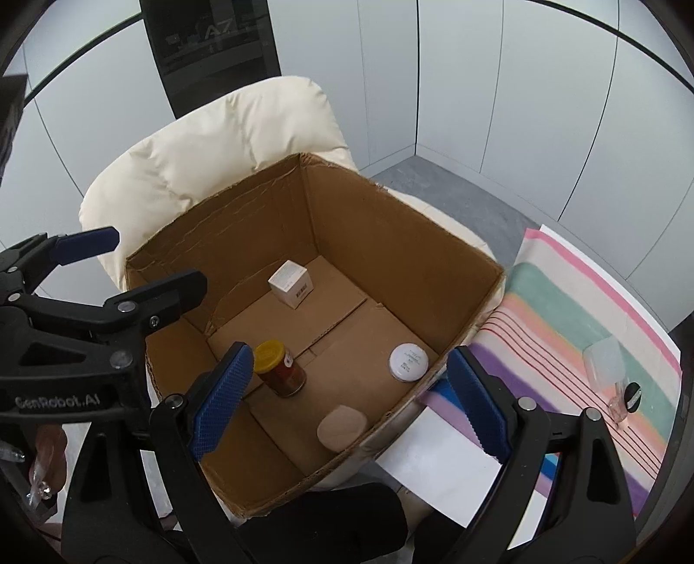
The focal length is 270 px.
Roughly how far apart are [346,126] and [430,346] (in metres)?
0.98

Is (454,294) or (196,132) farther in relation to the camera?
(196,132)

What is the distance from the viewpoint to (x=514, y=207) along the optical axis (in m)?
1.12

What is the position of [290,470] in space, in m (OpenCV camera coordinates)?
(-0.071, 0.238, 0.254)

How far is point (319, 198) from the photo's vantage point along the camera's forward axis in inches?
14.48

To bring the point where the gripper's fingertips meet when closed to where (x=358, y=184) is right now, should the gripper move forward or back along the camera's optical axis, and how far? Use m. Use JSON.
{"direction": "forward", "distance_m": 0.155}

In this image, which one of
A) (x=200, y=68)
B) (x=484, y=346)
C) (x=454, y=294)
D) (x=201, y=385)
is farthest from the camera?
(x=200, y=68)

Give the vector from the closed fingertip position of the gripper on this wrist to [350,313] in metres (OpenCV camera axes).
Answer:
(0.000, 0.025, 0.290)

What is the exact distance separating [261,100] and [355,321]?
0.42 meters

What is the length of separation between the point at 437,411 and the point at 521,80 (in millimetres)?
1167

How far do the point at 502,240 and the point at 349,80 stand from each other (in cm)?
91.6

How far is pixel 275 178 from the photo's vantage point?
1.087 feet

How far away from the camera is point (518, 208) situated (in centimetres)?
109.9

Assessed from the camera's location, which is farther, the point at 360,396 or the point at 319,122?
the point at 319,122

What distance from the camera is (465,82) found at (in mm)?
883

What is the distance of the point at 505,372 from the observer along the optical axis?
30.0cm

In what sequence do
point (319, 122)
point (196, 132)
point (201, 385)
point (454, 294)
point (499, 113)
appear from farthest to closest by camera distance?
point (499, 113) → point (319, 122) → point (196, 132) → point (454, 294) → point (201, 385)

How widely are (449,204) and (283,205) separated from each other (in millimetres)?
996

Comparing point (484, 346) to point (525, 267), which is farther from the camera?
point (525, 267)

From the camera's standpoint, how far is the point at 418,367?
1.147 feet

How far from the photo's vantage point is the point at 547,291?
0.36 m

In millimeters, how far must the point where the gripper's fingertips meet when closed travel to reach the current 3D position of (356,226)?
231

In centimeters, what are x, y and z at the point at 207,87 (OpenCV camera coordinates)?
(-41.5, -54.8, 55.8)

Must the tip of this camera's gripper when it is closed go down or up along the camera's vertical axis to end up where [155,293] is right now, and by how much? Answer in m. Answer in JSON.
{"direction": "up", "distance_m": 0.029}

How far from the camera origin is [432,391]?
1.010 feet

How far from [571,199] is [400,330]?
1061 mm

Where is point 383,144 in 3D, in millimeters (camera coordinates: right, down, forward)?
(170, -653, 1221)
